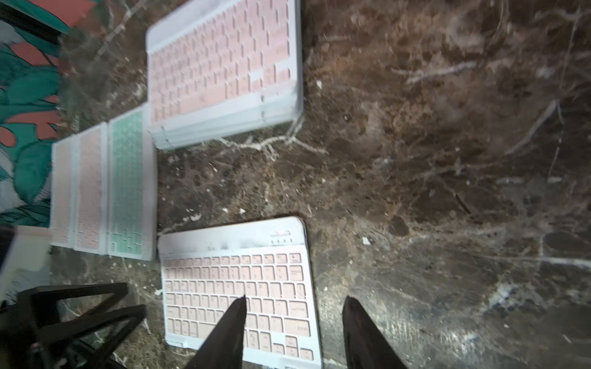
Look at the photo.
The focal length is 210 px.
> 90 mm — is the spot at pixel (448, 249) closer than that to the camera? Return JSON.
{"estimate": false}
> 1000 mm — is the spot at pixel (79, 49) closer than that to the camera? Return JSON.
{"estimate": true}
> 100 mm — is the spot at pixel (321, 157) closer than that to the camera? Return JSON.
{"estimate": false}
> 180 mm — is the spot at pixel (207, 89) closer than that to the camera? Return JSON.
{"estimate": false}
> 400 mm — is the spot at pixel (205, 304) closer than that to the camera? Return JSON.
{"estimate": true}
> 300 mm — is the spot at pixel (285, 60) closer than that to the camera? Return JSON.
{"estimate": true}
